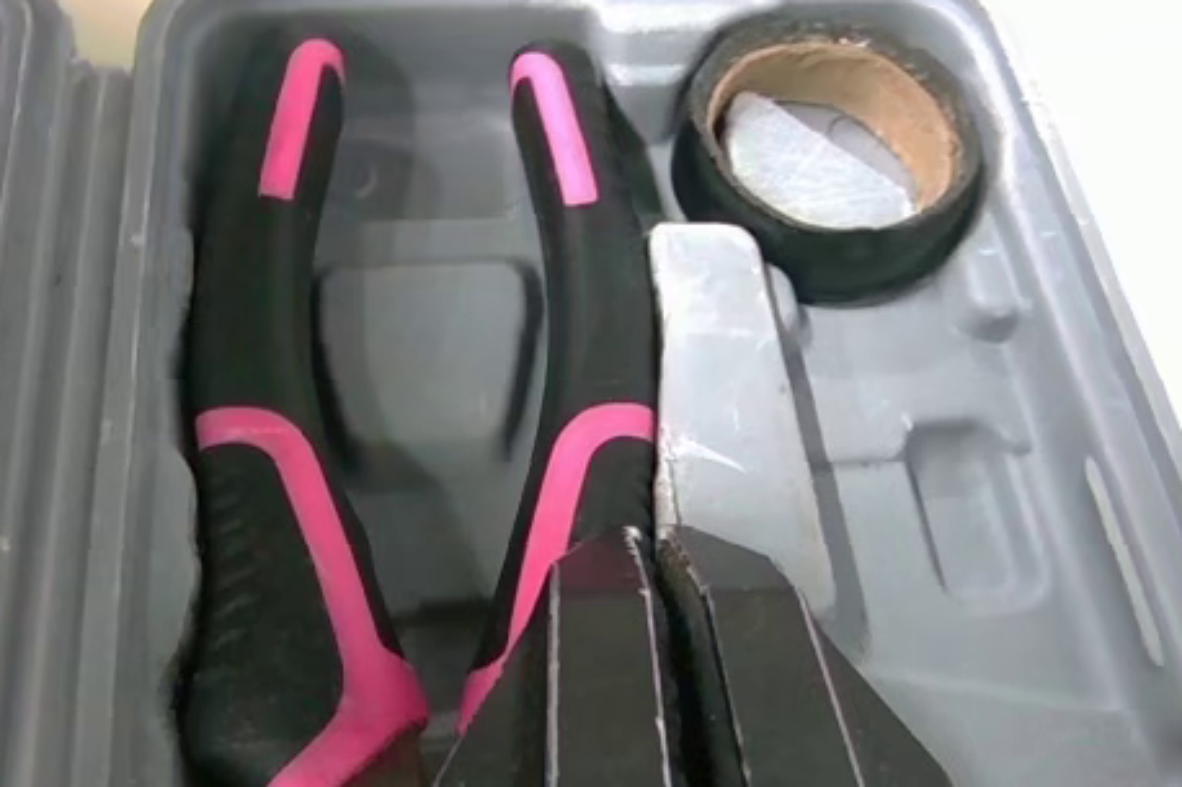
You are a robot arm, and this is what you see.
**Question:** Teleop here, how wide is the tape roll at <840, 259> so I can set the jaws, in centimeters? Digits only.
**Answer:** 3.9

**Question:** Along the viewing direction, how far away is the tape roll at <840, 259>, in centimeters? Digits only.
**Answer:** 12.3

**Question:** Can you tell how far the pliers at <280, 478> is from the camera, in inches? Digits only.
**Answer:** 4.0

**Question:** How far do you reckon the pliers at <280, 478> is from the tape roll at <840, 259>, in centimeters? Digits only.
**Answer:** 7.1

